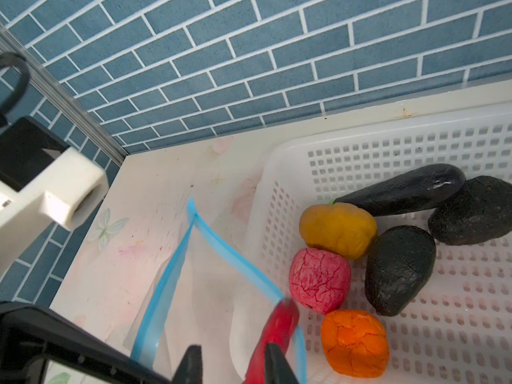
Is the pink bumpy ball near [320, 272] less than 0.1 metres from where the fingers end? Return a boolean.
False

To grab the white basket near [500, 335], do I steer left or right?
Right.

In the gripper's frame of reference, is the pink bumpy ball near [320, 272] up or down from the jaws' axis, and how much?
0.105 metres down.

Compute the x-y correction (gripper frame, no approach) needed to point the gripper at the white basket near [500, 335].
0.256 metres right, then 0.131 metres down.

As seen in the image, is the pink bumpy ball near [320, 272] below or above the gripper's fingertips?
Above.

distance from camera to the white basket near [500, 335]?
~0.254 metres.

